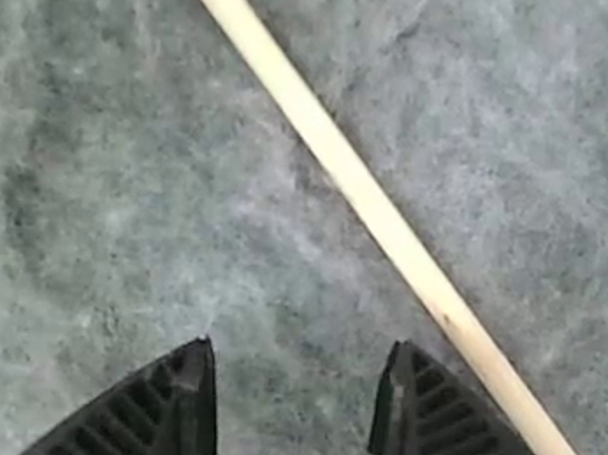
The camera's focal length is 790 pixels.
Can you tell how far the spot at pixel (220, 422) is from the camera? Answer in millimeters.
135 millimeters

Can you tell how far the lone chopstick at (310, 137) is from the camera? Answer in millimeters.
135 millimeters

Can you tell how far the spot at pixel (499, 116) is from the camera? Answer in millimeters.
139 millimeters

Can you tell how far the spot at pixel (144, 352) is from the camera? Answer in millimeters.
133 millimeters

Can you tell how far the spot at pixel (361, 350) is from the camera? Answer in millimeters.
137 millimeters

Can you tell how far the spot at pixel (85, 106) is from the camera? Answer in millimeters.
131 millimeters

